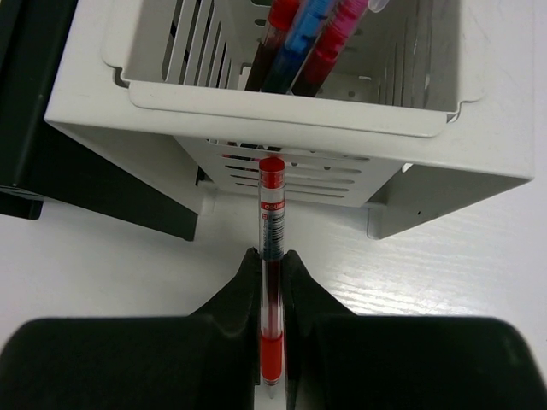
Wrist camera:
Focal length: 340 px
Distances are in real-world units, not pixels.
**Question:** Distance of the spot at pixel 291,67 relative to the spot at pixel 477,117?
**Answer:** That's roughly 0.060 m.

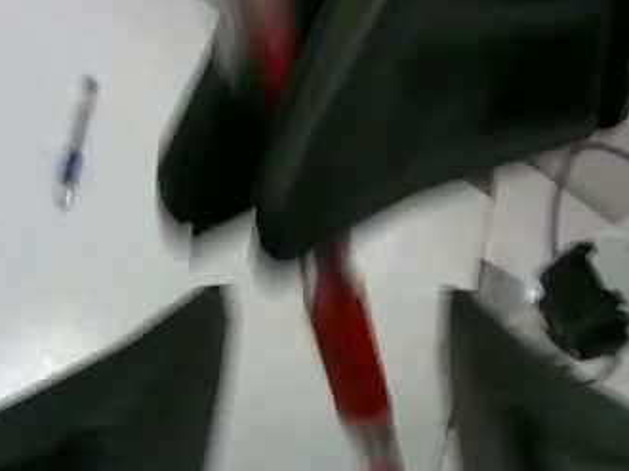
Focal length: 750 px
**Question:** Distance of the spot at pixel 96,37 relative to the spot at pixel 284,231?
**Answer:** That's roughly 0.648 m.

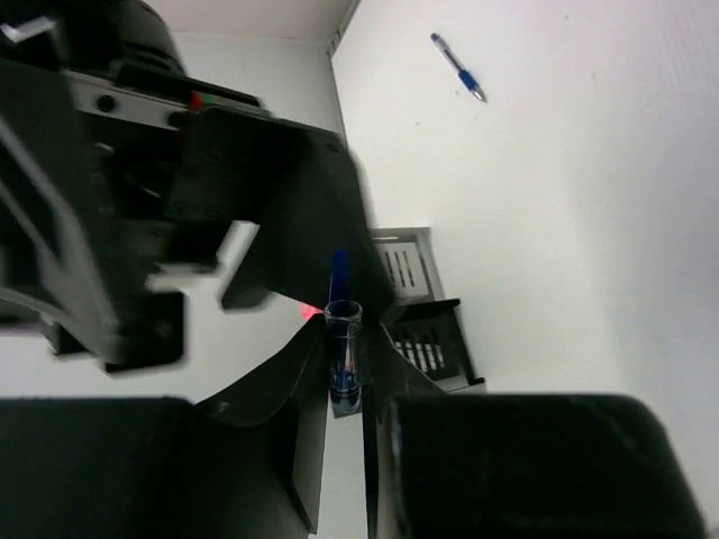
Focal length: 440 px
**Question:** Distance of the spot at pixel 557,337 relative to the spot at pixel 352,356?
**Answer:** That's roughly 0.354 m.

